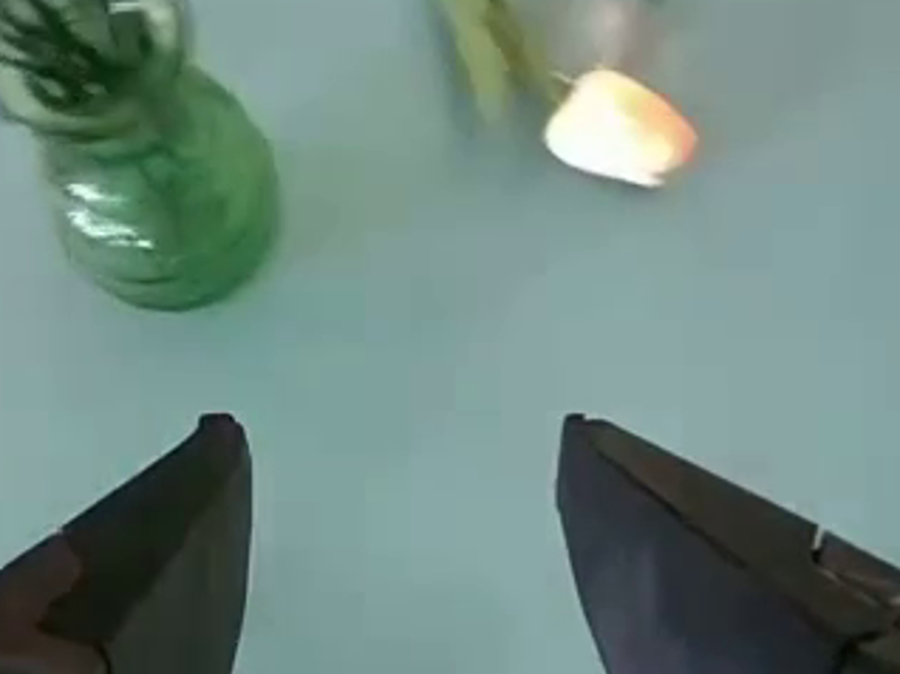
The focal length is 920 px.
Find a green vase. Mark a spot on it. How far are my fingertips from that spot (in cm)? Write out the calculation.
Where the fingertips would meet: pixel (412, 455), depth: about 11.0 cm
Green vase: pixel (159, 168), depth: about 24.9 cm
Forward = object depth - fingertip depth = 24.9 - 11.0 = 13.9 cm
Right of the fingertips: about -5.6 cm
Down from the fingertips: about -5.3 cm
Straight-line distance = sqrt(forward^2 + right^2 + down^2) = sqrt(13.9^2 + (-5.6)^2 + (-5.3)^2) = 15.9 cm
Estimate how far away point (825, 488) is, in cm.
30.5
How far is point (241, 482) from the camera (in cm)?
9.4
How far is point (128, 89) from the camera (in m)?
0.21
